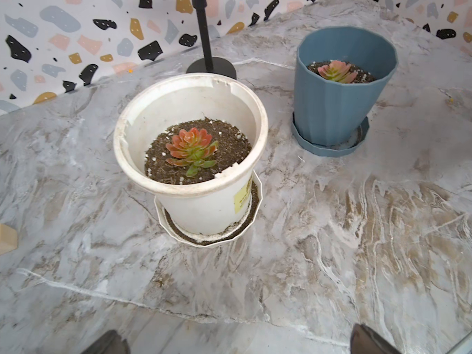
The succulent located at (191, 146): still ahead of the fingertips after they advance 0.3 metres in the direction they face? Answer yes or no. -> No.
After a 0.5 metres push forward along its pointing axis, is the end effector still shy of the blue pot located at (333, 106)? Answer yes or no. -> No.
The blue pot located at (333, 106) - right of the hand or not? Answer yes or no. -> Yes.
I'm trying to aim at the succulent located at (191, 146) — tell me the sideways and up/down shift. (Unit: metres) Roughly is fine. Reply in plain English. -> The in-plane displacement between the gripper axis and the succulent located at (191, 146) amounts to 0.06 metres left and 0.03 metres up.
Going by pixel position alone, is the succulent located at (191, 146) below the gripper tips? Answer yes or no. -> No.
